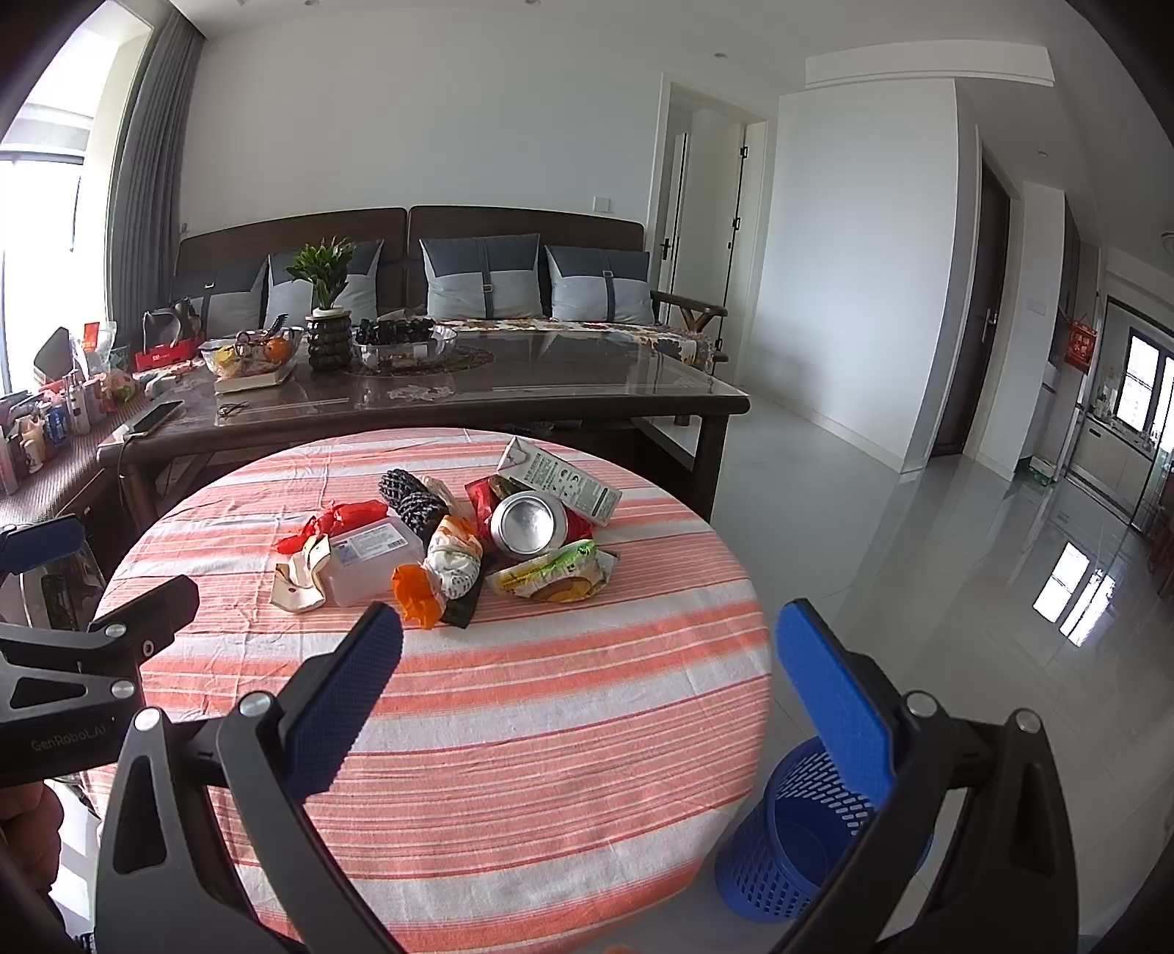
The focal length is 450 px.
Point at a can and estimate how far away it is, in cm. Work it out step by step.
Location: (527, 525)
Opposite edges: (493, 537), (565, 511)
Size in the image = sqrt((565 - 493)^2 + (537 - 511)^2) = 77 px
Physical size ≈ 6.6 cm
Depth = focal length * physical size / size in the image = 450 * 6.6 / 77 = 38.6 cm
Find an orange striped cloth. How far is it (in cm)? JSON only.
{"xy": [544, 773], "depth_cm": 22.8}
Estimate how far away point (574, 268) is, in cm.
211.6
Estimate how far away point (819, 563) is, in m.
1.276
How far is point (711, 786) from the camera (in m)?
0.225
